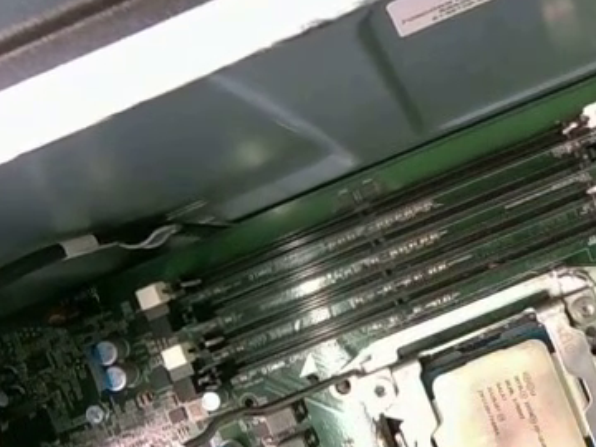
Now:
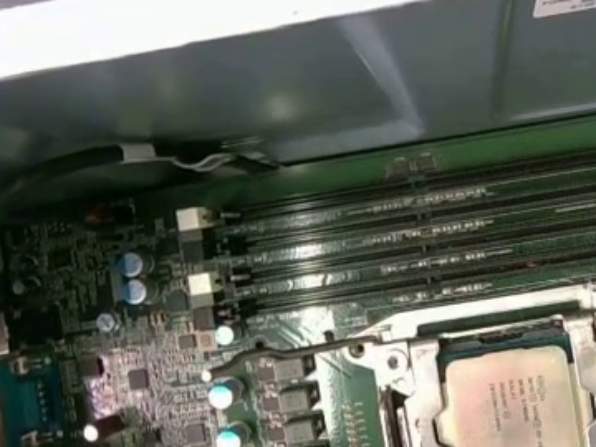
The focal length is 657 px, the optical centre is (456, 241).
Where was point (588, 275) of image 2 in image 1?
[551, 263]
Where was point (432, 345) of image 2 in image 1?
[414, 365]
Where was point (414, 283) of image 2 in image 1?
[384, 309]
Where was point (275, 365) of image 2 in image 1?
[267, 418]
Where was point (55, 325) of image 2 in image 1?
[46, 428]
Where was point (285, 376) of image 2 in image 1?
[279, 428]
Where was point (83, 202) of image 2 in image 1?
[48, 303]
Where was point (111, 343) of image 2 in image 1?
[105, 433]
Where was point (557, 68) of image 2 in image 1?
[457, 74]
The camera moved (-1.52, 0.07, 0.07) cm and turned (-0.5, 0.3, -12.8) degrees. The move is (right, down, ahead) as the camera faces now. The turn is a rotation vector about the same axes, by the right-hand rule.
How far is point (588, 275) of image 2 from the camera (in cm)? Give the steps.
Match in image 1: (551, 263)
Lens distortion: small
Corrected for the turn = (551, 263) rotated by (0.5, -0.3, 12.8) degrees = (541, 277)
Shift in x = 541 - 588 = -47 px
Pixels from centre = 541 - 456 = 85 px
Depth = (focal length * move right - pixels from centre * move ahead) / shift = (657 * (-1.52) - 85 * 0.07) / (-47) = (-998.64 - 5.95) / (-47) = -1004.59 / (-47) = 21.4 cm
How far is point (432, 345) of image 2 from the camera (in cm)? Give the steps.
Match in image 1: (414, 365)
Lens distortion: small
Corrected for the turn = (414, 365) rotated by (0.5, -0.3, 12.8) degrees = (385, 346)
Shift in x = 385 - 432 = -47 px
Pixels from centre = 385 - 456 = -71 px
Depth = (focal length * move right - pixels from centre * move ahead) / shift = (657 * (-1.52) - (-71) * 0.07) / (-47) = (-998.64 - (-4.97)) / (-47) = -993.67 / (-47) = 21.1 cm
